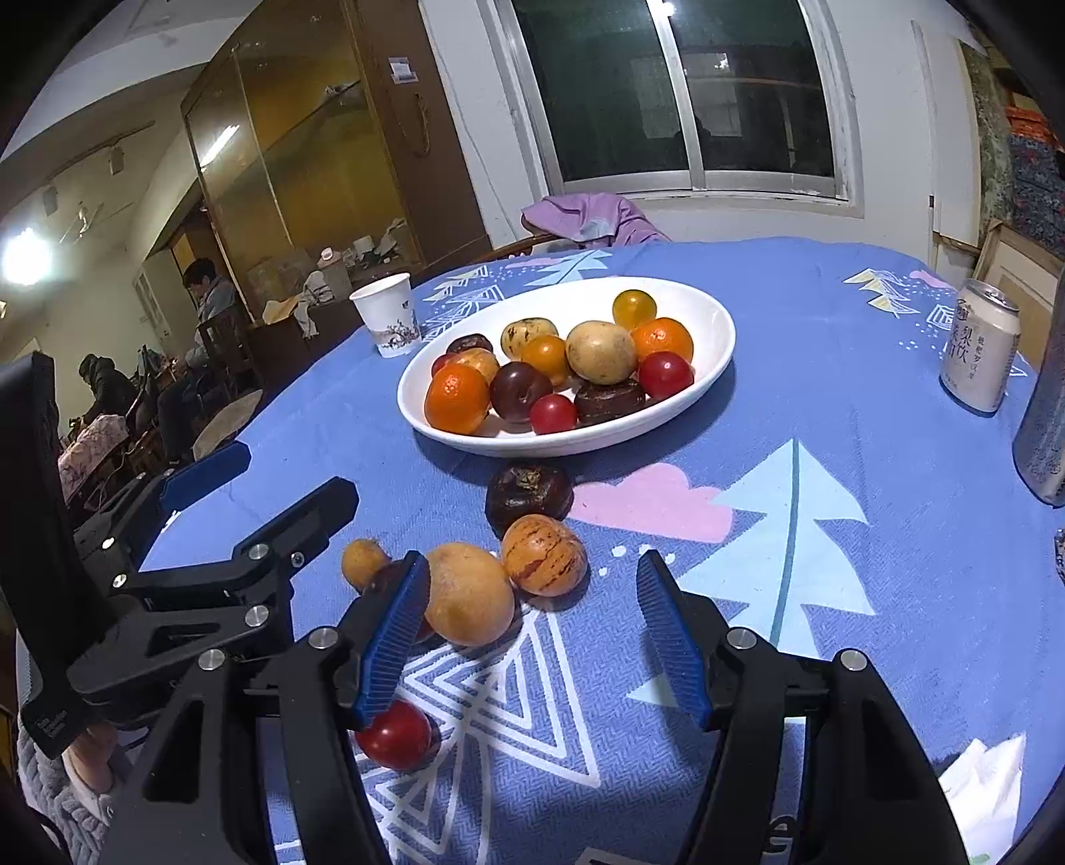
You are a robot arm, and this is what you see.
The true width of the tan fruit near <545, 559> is 37 millimeters.
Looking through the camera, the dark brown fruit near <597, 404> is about 230 millimeters away.
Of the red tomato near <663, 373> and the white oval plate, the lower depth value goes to the red tomato.
